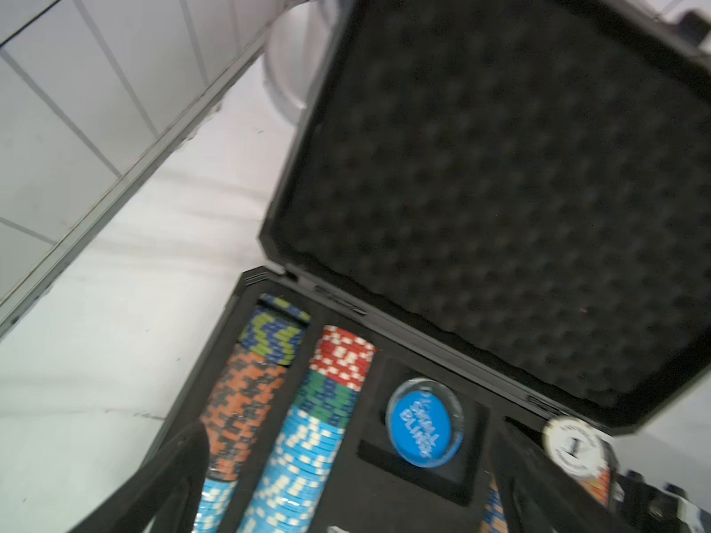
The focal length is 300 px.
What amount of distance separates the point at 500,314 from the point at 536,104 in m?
0.14

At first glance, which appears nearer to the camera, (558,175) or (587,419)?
(558,175)

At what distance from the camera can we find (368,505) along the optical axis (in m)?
0.20

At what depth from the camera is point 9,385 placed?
0.659ft

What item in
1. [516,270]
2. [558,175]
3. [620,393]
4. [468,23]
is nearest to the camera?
[468,23]

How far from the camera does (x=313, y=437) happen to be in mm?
184

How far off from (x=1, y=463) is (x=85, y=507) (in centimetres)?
6.4

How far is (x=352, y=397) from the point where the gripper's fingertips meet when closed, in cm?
11.1

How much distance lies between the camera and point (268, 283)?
0.671 feet

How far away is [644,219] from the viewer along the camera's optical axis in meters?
0.21

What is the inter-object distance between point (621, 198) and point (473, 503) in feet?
0.70

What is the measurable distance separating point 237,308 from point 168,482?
5.51 inches

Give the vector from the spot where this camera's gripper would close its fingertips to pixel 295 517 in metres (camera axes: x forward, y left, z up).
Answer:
(0.081, 0.029, -0.090)

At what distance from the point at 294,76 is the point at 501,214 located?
0.25 metres

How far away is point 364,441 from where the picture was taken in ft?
0.69

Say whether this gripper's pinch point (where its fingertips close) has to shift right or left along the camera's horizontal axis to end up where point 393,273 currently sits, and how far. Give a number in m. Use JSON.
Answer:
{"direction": "right", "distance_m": 0.035}

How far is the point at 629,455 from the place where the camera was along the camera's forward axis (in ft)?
1.12

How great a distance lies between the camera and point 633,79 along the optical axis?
0.18m

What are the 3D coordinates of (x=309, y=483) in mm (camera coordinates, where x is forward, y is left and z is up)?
(181, 29, -125)

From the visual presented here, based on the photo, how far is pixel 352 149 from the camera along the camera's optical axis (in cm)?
19.4

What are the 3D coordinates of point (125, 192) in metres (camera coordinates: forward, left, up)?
(0.258, 0.213, 0.064)

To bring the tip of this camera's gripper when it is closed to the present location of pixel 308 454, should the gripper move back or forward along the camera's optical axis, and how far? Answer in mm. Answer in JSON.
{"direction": "forward", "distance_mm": 87}

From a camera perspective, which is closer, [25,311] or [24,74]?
[24,74]

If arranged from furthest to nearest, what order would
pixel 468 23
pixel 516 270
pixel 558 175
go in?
pixel 516 270
pixel 558 175
pixel 468 23

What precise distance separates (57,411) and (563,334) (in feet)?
1.28

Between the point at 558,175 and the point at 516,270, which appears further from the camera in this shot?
the point at 516,270

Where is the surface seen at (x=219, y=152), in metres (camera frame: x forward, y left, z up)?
(0.289, 0.138, 0.107)
